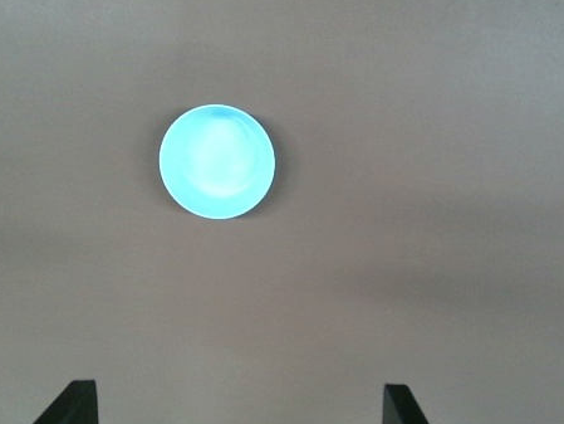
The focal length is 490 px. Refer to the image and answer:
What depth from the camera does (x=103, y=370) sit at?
24.21 inches

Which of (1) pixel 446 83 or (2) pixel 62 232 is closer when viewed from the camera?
(1) pixel 446 83

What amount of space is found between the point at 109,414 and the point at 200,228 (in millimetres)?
288

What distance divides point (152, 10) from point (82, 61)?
93mm

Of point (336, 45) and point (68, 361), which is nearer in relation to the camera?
point (336, 45)

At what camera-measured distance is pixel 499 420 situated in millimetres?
646

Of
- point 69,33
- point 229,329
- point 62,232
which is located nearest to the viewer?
point 69,33

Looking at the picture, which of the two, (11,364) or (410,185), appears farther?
(11,364)

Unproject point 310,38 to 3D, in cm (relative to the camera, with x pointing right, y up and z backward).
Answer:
(3.0, 18.3, -51.5)

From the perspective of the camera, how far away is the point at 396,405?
13.1 cm

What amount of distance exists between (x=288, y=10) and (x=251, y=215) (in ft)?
0.740

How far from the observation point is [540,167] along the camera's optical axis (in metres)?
0.557

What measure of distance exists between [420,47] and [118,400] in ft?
1.855

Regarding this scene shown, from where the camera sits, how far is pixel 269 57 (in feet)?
1.705

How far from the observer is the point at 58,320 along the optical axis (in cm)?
59.4

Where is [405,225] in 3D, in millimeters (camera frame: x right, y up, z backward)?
(144, -16, -571)

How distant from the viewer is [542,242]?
1.902 feet

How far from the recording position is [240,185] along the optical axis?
1.803 ft

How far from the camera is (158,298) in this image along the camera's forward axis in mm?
590

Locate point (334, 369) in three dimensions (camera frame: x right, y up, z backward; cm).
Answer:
(6.8, -20.2, -62.1)

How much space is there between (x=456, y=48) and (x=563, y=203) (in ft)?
0.730

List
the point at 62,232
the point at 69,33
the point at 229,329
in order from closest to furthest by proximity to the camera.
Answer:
the point at 69,33 → the point at 62,232 → the point at 229,329

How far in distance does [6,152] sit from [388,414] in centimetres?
53.8
